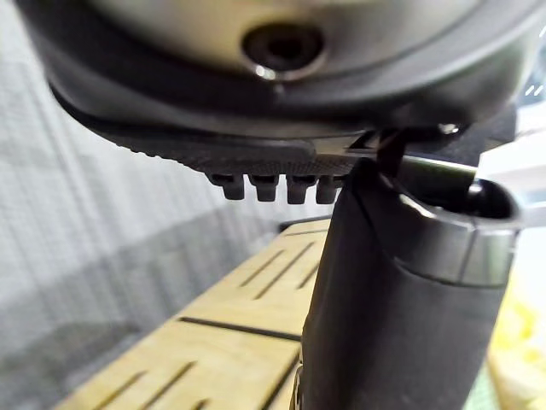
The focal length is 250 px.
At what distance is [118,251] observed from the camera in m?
0.669

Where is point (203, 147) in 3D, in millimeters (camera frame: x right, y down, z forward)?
(-19, -17, 60)

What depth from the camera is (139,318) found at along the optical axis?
675 millimetres

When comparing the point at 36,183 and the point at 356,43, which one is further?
the point at 36,183

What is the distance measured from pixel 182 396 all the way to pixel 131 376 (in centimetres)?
19.4

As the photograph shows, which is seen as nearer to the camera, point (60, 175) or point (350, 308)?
point (350, 308)

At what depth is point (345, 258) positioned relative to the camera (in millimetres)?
61

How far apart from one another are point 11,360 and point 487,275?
763 millimetres

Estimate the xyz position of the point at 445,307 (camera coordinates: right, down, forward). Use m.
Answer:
(0.031, 0.017, 0.050)

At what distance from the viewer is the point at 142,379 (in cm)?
49.2

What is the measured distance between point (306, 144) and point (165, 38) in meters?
0.034

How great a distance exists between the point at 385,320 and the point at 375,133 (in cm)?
4.0

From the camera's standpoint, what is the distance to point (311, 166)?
0.076 m

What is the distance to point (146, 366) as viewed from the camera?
0.538 metres

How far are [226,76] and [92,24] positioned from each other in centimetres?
2.1

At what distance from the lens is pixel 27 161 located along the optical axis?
54.7cm

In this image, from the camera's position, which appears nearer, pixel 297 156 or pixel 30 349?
pixel 297 156

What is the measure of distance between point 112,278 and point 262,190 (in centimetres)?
69.5

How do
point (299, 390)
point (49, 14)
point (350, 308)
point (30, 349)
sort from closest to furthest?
point (49, 14) < point (350, 308) < point (299, 390) < point (30, 349)

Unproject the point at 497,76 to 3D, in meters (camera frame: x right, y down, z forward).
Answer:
(0.038, -0.026, 0.045)

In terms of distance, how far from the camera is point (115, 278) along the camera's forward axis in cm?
65.3

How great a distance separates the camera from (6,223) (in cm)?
51.3

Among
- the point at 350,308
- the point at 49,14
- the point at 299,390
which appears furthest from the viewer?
the point at 299,390
